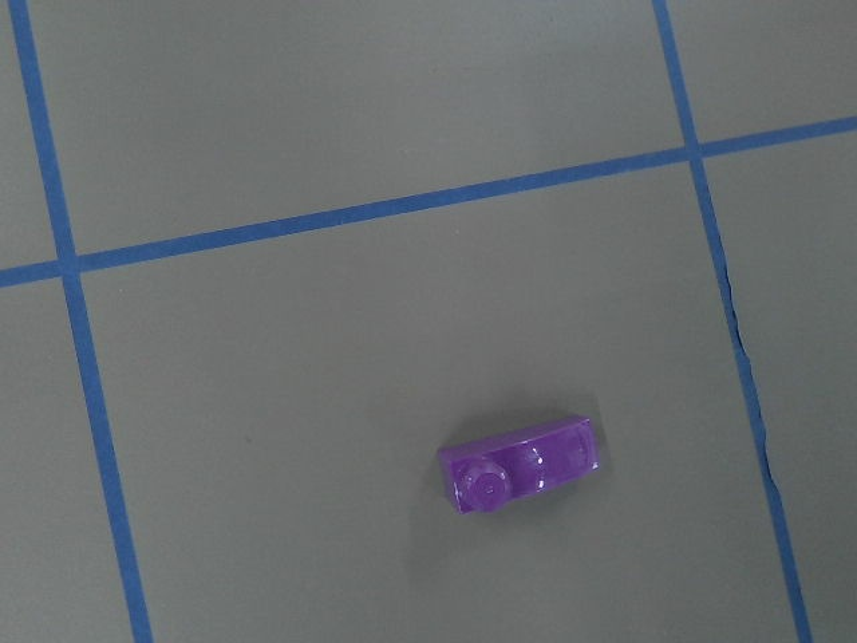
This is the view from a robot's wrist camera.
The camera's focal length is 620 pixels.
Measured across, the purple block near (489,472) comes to 37 mm.
